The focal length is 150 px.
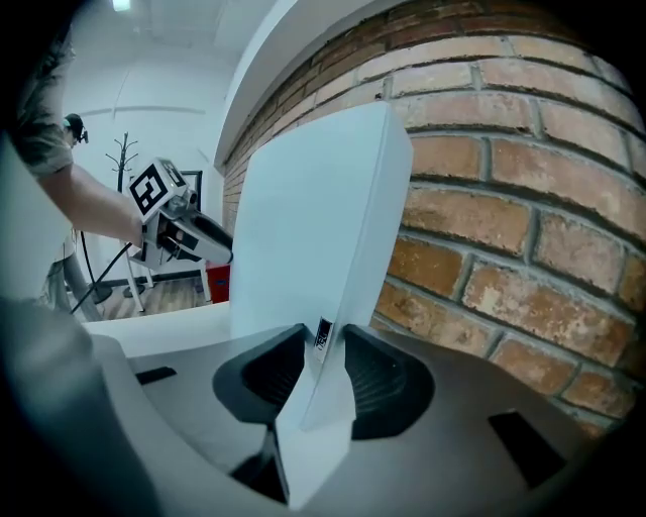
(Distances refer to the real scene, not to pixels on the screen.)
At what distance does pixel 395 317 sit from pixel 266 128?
2.341ft

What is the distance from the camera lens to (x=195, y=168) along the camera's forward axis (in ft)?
4.61

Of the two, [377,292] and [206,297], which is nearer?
[377,292]

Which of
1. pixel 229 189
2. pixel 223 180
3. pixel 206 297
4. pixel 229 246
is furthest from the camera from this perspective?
pixel 223 180

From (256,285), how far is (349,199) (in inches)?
4.78

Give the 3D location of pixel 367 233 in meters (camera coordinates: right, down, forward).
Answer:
(0.026, -0.012, 0.092)

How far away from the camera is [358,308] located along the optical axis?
0.11m

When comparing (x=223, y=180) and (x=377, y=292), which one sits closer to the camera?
(x=377, y=292)

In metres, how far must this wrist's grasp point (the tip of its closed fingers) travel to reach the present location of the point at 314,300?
0.02

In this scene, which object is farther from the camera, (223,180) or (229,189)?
(223,180)

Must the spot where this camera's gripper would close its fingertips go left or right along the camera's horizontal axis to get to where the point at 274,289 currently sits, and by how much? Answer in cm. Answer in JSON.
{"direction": "left", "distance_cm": 3.9}

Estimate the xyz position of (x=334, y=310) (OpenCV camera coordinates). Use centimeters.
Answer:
(0.6, 3.8, 9.8)

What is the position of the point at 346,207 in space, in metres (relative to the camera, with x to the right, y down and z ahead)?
(0.014, -0.030, 0.096)

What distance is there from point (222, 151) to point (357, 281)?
5.242ft

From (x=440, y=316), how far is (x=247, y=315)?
217mm

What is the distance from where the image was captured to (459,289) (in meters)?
0.12

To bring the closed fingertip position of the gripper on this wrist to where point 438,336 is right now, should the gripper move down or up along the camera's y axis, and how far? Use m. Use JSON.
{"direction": "down", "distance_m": 0.042}

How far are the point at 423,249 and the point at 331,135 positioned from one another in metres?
0.14

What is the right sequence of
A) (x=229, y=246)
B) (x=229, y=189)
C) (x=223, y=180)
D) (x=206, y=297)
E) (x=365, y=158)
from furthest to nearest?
1. (x=223, y=180)
2. (x=206, y=297)
3. (x=229, y=189)
4. (x=229, y=246)
5. (x=365, y=158)

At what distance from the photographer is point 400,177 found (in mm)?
101

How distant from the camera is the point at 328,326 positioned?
99mm

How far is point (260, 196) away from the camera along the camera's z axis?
150 millimetres

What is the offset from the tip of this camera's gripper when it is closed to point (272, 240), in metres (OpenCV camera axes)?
(-0.041, -0.065, 0.028)

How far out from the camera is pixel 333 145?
10.1cm

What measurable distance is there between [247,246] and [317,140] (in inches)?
5.06

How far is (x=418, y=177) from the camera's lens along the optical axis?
0.15 meters

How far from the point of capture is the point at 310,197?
0.11 m
